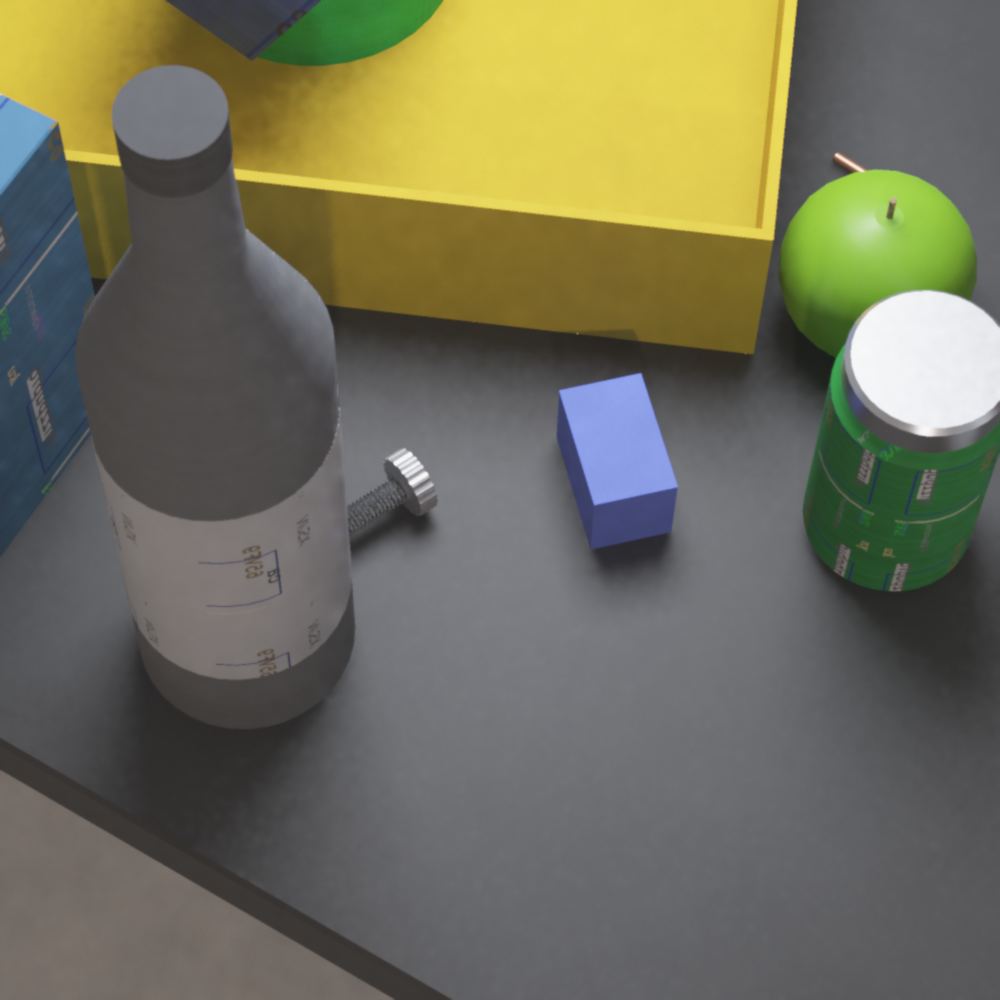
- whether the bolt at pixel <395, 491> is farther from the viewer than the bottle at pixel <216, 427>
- yep
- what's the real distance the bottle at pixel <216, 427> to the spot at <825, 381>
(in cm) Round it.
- 31cm
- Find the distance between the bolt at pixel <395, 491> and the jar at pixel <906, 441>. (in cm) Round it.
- 19cm
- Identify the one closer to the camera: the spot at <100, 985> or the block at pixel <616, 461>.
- the block at pixel <616, 461>
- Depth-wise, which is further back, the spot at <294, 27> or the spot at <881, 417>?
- the spot at <294, 27>
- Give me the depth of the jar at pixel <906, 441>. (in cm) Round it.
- 90cm
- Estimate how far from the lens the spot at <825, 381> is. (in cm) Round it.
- 104cm
